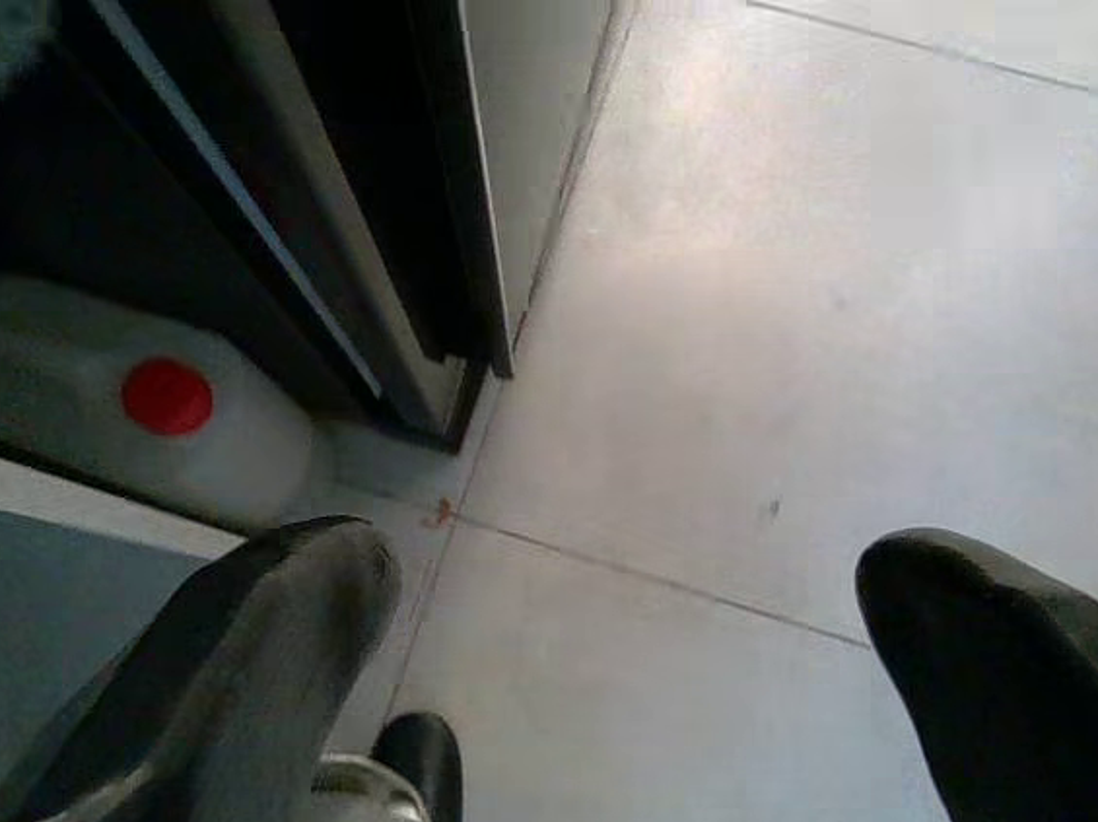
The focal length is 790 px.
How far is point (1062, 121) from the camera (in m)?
0.745
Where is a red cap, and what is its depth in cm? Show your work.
Location: (171, 401)
Opposite edges: (167, 358), (167, 436)
Size in the image = 436 − 358 = 78 px
Actual size ≈ 4.4 cm
Distance from the camera = focal length × actual size / size in the image = 790 × 4.4 / 78 = 44.6 cm
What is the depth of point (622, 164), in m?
0.720
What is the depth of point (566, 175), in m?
0.700
